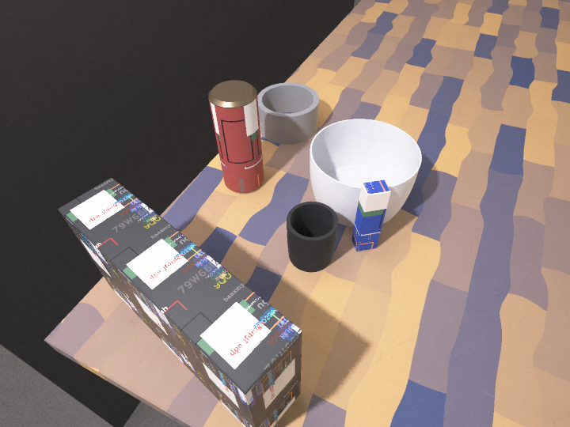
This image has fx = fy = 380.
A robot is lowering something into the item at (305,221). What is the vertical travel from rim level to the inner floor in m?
0.052 meters

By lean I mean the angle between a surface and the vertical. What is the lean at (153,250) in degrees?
90°

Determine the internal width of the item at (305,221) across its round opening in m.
0.045 meters

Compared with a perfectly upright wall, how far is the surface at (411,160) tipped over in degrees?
3°

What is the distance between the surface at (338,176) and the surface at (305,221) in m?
0.113 meters

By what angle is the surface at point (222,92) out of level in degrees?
0°

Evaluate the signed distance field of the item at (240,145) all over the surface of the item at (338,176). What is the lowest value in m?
0.061 meters

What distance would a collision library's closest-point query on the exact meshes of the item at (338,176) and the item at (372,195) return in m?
0.005 meters

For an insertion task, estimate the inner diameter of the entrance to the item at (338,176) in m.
0.122 meters

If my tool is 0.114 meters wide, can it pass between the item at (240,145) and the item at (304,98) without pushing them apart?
No

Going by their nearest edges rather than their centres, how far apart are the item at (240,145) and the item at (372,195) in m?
0.140 meters

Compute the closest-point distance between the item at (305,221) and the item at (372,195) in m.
0.025 meters

